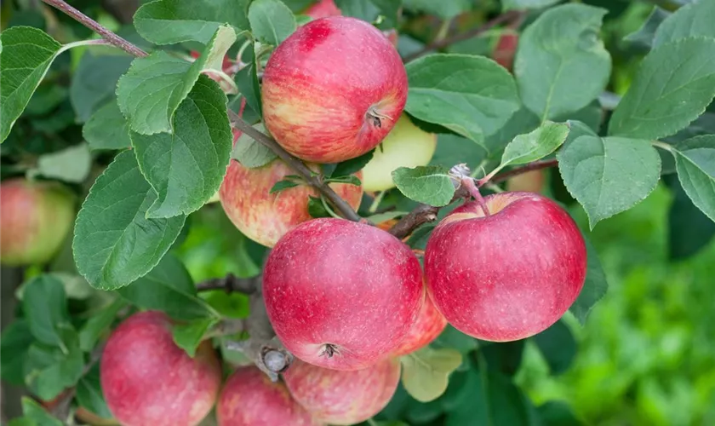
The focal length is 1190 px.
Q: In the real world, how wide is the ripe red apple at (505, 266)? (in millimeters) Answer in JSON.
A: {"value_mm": 73}
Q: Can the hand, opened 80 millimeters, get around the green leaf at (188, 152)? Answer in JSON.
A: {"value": true}
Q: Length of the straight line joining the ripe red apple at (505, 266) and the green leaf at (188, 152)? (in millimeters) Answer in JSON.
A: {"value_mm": 153}
